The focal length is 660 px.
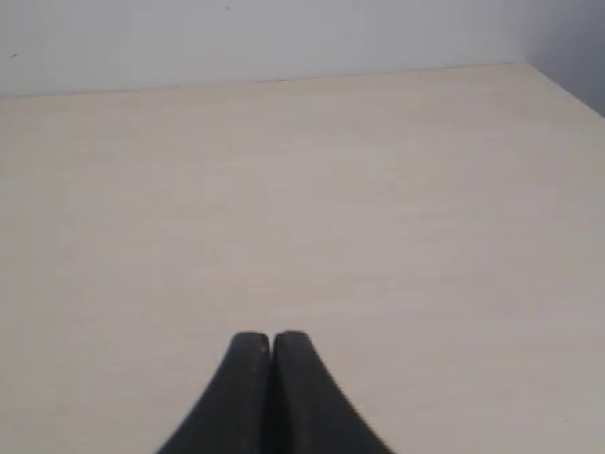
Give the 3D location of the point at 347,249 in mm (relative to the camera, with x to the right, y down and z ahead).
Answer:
(29, 15, 432)

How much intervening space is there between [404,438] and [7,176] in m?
0.357

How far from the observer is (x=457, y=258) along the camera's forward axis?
0.428 m

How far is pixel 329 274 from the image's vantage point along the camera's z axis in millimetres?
411

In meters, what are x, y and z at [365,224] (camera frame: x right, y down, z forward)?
(0.044, -0.002, 0.456)

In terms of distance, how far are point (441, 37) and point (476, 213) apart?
0.863ft

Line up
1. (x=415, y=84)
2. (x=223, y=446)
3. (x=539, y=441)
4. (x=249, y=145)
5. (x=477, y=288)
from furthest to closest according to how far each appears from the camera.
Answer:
(x=415, y=84) → (x=249, y=145) → (x=477, y=288) → (x=539, y=441) → (x=223, y=446)

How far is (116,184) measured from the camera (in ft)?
1.613

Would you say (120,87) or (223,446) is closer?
(223,446)

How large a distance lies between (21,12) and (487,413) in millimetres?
497

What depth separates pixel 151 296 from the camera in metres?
0.391

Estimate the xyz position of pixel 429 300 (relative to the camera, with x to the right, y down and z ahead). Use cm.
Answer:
(7.5, 4.3, 39.6)

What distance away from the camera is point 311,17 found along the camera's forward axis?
620mm

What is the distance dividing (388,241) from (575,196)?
0.501ft

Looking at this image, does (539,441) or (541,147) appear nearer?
(539,441)

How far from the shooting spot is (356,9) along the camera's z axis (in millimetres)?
624

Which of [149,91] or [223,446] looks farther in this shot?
[149,91]

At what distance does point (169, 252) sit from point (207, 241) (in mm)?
26

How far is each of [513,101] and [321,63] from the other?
7.29 inches

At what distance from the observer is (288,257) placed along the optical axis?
42.4cm

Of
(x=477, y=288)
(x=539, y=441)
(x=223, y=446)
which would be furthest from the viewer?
(x=477, y=288)

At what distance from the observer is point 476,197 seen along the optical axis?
487 millimetres

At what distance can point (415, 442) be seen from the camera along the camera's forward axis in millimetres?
316
